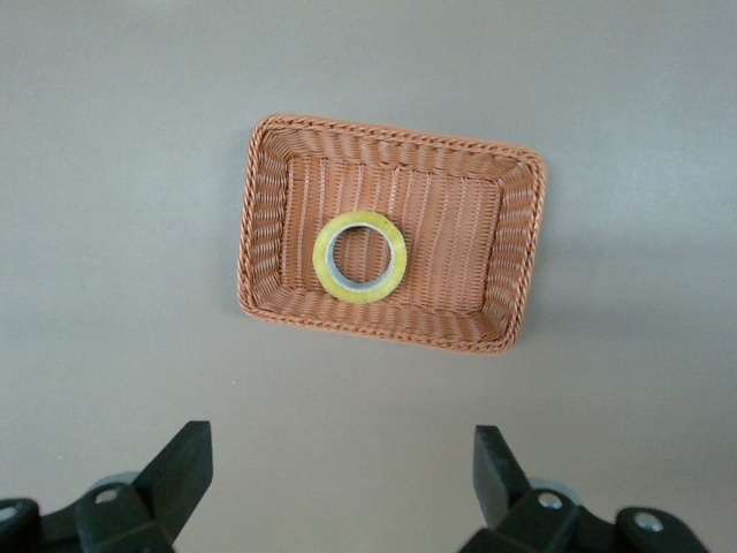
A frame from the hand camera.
From the camera, how far is the surface at (280,310)? Use a full sentence.
Answer: The scene depth at the surface at (280,310) is 55.8 cm.
At what distance from the camera does the surface at (85,57) appear? Use a full sentence.
Answer: Along the camera's viewing axis, the surface at (85,57) is 57.5 cm out.
Estimate the distance that separates the surface at (455,270) and the surface at (381,179). Use a full sentence.
Answer: The distance from the surface at (455,270) to the surface at (381,179) is 15.2 cm.
The surface at (717,323) — depth? Use a full sentence.
Answer: The camera is separated from the surface at (717,323) by 57.9 cm.
